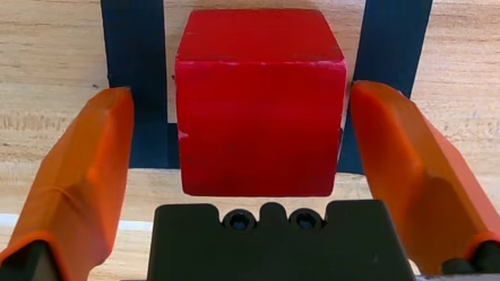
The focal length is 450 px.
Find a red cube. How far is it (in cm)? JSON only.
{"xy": [259, 72], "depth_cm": 10.2}
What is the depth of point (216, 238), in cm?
7.4
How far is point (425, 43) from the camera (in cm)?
14.0
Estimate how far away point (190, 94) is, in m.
0.106
